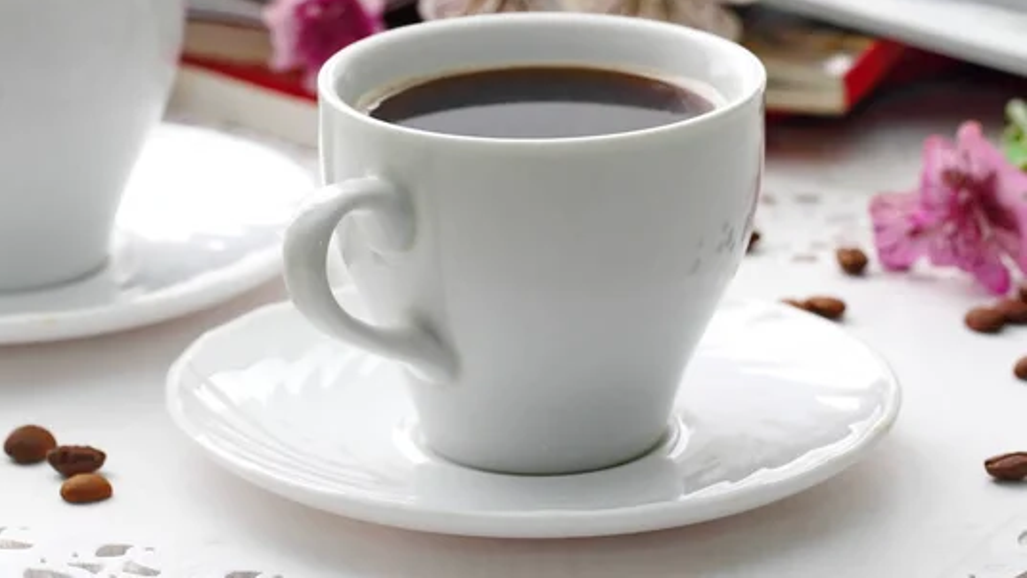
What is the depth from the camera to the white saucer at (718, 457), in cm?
72.5
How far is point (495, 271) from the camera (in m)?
0.699
